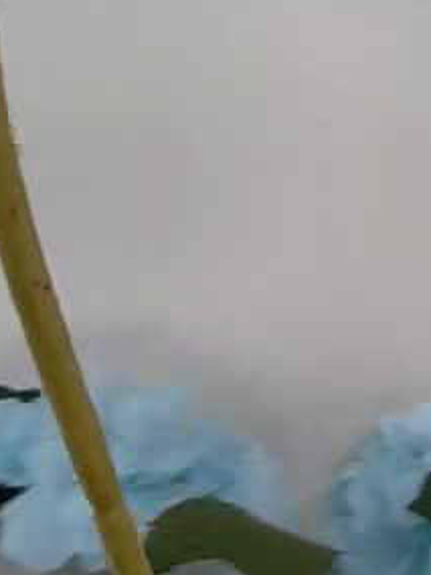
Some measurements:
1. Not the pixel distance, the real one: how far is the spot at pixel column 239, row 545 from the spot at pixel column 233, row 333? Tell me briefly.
Close to 6.9 in.
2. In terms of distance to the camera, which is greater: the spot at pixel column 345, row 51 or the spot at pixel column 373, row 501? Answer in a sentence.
The spot at pixel column 345, row 51 is deeper.
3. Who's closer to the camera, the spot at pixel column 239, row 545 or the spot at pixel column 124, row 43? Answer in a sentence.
The spot at pixel column 239, row 545 sits closer.
